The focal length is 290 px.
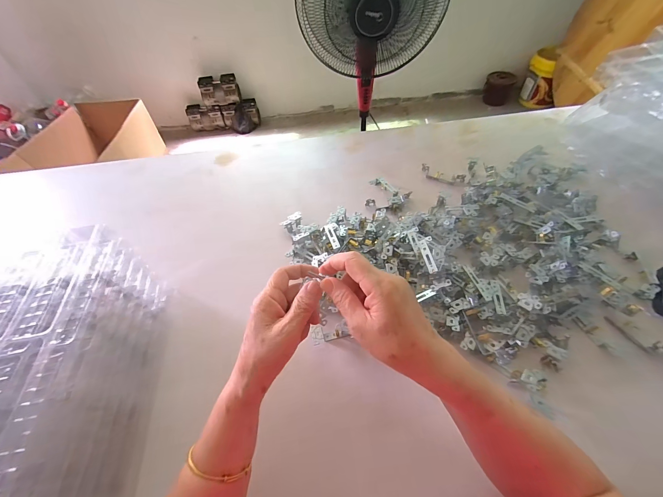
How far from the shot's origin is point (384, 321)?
0.870 ft

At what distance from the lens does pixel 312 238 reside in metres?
0.581

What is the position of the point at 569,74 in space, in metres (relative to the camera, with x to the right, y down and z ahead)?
(1.629, -1.191, 1.955)

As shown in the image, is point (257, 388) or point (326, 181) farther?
point (326, 181)

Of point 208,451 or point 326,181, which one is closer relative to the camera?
point 208,451

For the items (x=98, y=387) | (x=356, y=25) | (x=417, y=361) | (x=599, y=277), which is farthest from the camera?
(x=356, y=25)

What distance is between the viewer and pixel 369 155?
2.619 ft

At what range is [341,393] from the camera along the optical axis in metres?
0.434

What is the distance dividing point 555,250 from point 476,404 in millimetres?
388

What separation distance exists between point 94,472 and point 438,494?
1.362 ft

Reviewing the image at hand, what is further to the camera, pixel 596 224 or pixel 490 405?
pixel 596 224

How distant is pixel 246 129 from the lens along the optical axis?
250.4cm

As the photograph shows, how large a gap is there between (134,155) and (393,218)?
184.9 cm

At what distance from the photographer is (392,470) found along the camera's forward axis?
1.262 feet

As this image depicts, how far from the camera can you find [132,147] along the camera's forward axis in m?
1.797

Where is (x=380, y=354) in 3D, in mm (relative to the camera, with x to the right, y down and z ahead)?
(46, 100, 268)

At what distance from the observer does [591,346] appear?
454 mm

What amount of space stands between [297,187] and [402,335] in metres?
0.572

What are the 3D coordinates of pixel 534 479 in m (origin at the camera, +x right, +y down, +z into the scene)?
(0.197, 0.224, 0.277)

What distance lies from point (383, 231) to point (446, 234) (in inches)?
5.55

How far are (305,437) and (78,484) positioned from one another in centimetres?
25.5

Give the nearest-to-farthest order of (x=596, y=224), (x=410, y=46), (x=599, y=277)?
(x=599, y=277)
(x=596, y=224)
(x=410, y=46)

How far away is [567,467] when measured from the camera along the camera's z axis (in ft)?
0.887
